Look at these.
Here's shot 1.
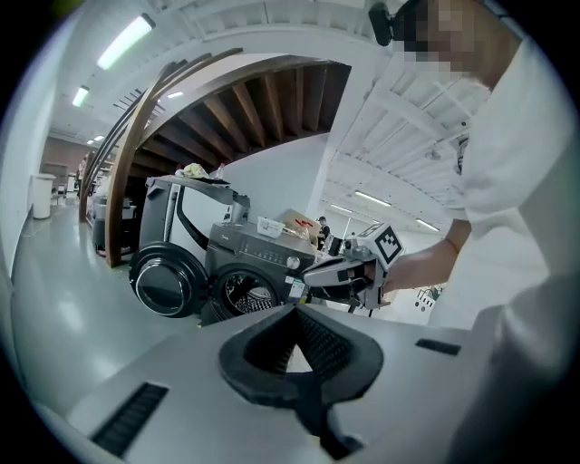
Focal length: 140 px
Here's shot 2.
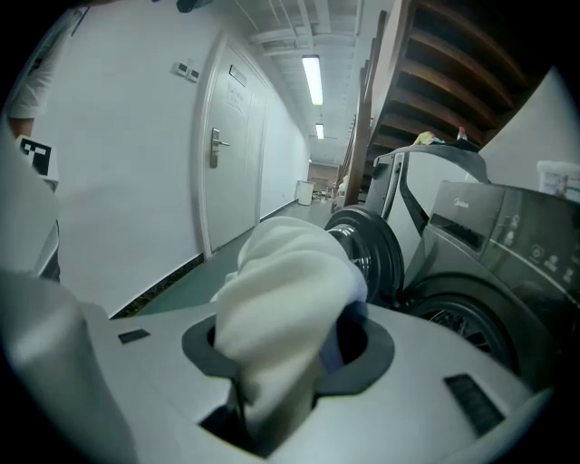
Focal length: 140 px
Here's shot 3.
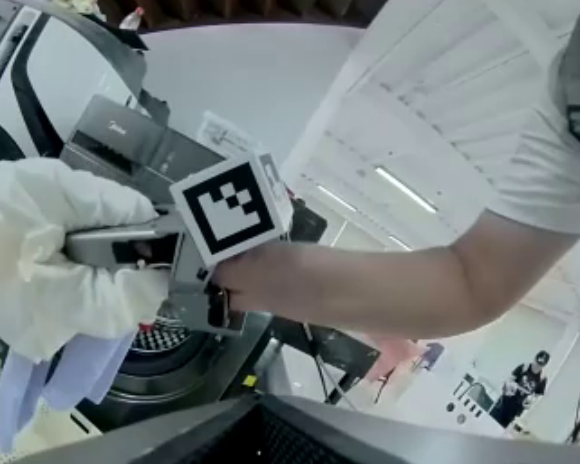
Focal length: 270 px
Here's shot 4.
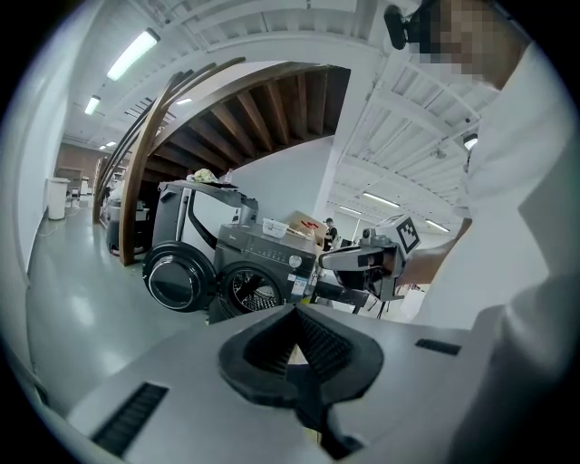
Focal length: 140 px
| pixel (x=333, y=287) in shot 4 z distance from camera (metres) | 1.1 |
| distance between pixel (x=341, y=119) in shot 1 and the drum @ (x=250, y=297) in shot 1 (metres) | 2.2 |
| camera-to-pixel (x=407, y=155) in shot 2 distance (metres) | 0.5 |
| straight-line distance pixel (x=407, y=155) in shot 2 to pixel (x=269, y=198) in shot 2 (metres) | 2.1 |
